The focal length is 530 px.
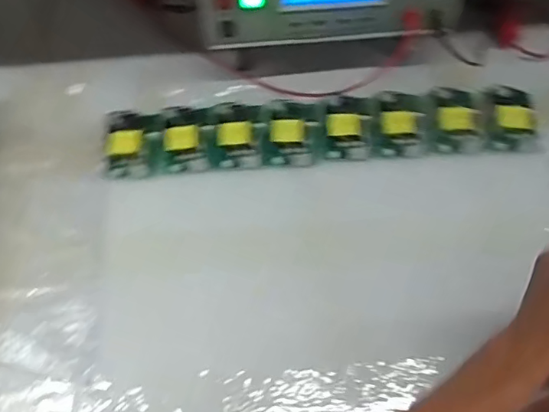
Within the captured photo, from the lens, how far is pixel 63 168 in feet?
1.983

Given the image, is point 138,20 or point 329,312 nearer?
point 329,312

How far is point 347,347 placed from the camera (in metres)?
0.555

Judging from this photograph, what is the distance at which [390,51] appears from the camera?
624 mm

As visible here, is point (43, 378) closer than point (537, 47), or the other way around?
point (43, 378)

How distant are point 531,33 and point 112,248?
1.804 ft

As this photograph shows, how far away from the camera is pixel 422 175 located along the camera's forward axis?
22.61 inches

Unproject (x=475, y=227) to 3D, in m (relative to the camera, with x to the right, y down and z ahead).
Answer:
(0.211, 0.023, 0.555)

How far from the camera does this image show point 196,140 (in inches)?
22.74

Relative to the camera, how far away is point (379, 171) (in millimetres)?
577

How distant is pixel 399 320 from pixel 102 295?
1.013 feet

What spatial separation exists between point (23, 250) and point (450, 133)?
474mm

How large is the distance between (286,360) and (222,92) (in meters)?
0.330

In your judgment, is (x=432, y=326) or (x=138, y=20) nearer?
(x=432, y=326)

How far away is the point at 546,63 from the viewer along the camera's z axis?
62.9 centimetres

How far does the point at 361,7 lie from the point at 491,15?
0.822ft

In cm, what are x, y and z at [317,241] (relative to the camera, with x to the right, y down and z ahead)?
(4.6, 3.8, 56.6)

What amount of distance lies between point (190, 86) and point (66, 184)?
0.192 m

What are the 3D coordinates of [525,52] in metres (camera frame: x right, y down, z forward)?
(0.302, -0.185, 0.636)

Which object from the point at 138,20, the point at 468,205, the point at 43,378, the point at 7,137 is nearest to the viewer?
the point at 43,378

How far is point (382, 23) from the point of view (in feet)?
1.899

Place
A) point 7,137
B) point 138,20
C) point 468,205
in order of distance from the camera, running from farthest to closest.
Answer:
point 138,20
point 7,137
point 468,205

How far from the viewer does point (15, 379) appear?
499 mm
